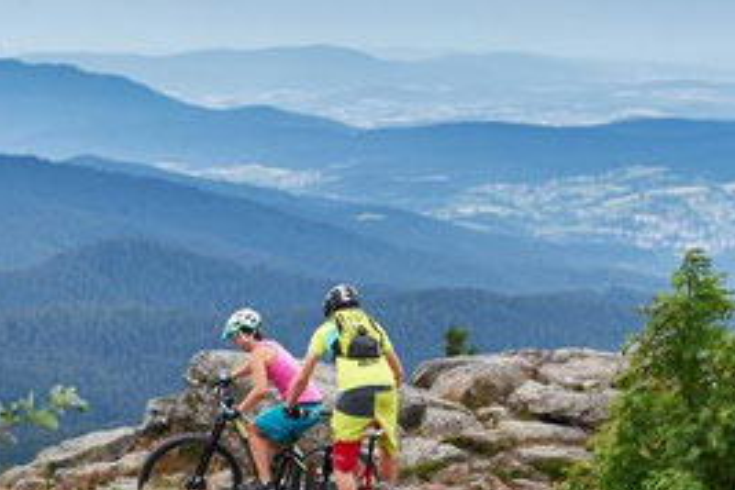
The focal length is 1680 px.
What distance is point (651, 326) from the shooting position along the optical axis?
11533 millimetres

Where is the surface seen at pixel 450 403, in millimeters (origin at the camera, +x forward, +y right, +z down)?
(33217, 1626, 3131)

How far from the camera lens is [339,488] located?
1480 cm

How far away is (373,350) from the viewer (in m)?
14.7

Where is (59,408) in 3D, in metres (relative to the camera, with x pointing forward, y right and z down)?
(7.43, -1.38, 0.73)

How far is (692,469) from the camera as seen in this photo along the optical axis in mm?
11179

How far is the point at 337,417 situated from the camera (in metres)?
14.8

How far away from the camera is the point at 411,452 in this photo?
91.9 ft

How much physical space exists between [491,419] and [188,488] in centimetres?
1503

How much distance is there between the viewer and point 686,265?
37.8ft

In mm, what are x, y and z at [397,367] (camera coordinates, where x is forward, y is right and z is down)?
(15056, 269, 1099)

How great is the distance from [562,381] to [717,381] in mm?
24118

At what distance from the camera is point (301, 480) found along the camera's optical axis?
658 inches

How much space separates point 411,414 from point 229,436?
13.2 m

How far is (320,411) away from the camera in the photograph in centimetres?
1681
